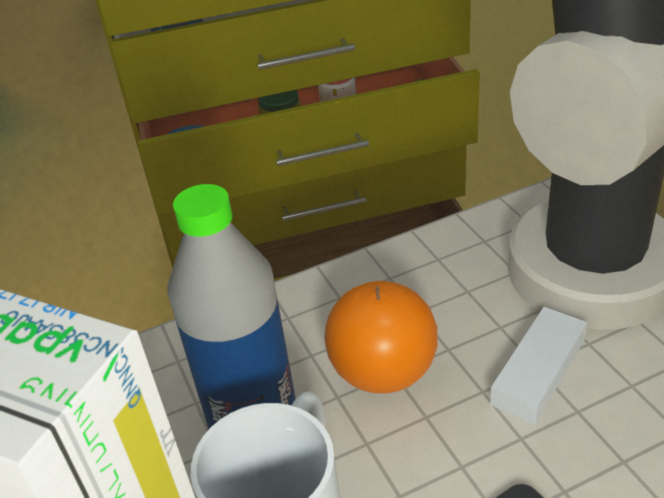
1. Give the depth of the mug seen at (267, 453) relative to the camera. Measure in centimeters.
About 46.2cm.
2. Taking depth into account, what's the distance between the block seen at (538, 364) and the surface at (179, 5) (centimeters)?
About 82.5cm.
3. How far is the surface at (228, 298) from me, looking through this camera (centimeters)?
About 45.1cm.
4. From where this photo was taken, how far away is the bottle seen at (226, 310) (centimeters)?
About 45.2cm.
